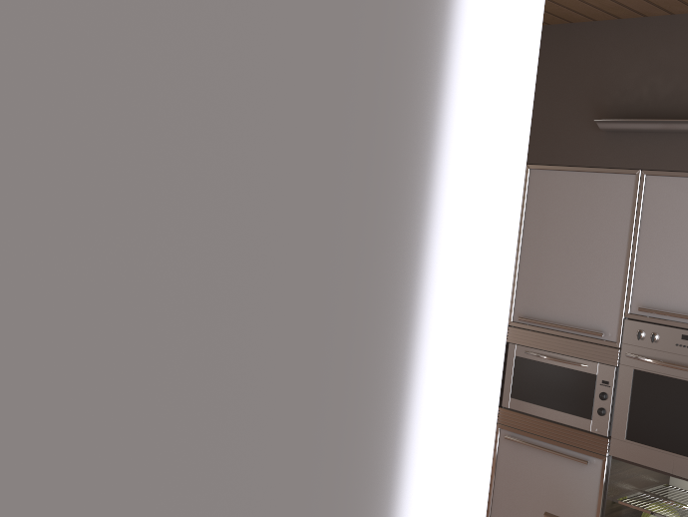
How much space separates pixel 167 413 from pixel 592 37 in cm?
367

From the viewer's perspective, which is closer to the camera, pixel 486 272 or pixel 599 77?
pixel 486 272

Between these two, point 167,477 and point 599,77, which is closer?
point 167,477

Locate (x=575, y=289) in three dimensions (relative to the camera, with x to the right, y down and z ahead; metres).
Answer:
(1.03, 0.14, 3.89)

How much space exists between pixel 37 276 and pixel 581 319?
3580mm

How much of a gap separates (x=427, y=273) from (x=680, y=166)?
313 centimetres

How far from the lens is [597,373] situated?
3.78 m

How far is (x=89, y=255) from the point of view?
52cm

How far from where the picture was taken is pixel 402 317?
71 cm

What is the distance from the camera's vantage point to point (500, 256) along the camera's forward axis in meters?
0.83

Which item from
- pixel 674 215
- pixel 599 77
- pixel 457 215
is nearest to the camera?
pixel 457 215

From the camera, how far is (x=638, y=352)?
3636mm

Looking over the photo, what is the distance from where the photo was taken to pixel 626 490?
386 cm

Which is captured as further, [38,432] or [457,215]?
[457,215]

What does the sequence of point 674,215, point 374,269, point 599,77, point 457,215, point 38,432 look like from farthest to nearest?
1. point 599,77
2. point 674,215
3. point 457,215
4. point 374,269
5. point 38,432

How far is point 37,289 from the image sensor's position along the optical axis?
0.50 m

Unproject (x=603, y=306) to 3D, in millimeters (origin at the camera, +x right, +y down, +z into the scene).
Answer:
(1127, 210, 3779)

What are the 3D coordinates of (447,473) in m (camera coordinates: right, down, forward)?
(0.09, 0.19, 0.78)

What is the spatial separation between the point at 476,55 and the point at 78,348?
15.9 inches

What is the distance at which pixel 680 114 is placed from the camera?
11.6 feet

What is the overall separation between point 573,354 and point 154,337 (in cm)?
352

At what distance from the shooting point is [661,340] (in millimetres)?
3563

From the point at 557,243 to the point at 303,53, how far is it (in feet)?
11.5
